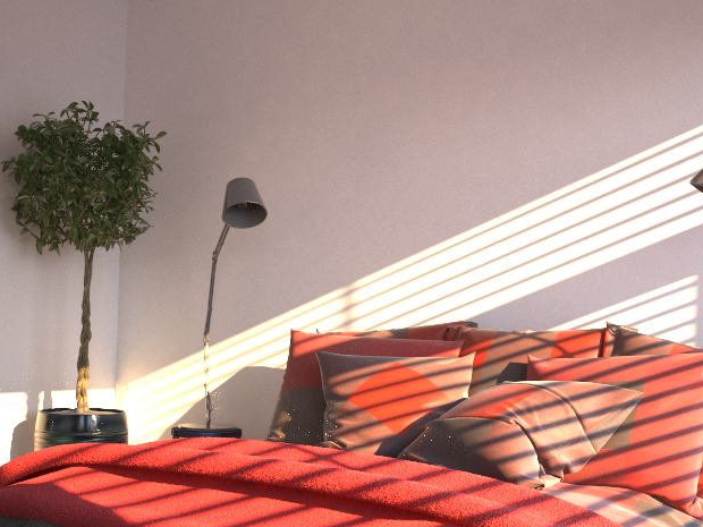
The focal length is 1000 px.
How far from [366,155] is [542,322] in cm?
116

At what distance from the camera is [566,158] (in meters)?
4.16

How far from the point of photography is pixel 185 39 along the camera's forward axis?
5.36 meters

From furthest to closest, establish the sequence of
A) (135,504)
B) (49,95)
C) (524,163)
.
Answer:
1. (49,95)
2. (524,163)
3. (135,504)

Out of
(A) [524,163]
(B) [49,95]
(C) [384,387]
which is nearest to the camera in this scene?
(C) [384,387]

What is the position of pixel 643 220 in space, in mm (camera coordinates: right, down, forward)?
(1145, -167, 3968)

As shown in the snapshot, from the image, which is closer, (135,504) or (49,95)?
(135,504)

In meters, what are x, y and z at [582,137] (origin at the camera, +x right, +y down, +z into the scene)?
(0.94, -0.51, 4.13)

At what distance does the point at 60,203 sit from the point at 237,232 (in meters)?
0.91

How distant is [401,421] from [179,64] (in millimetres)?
2681

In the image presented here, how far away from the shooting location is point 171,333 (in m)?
5.27

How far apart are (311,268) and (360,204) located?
1.30ft

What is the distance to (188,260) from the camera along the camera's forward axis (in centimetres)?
524

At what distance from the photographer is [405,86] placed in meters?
4.61

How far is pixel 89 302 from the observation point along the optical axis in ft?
15.8

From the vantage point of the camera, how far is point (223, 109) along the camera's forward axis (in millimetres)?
5182

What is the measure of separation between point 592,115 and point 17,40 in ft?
9.14

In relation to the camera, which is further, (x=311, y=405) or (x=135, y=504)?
(x=311, y=405)

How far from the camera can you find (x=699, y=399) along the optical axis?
10.4 ft

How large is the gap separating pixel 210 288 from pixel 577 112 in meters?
1.88

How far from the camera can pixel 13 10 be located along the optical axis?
16.3ft

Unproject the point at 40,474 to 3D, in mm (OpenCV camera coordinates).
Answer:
(-924, 626, 2938)

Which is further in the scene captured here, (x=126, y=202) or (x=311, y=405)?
(x=126, y=202)
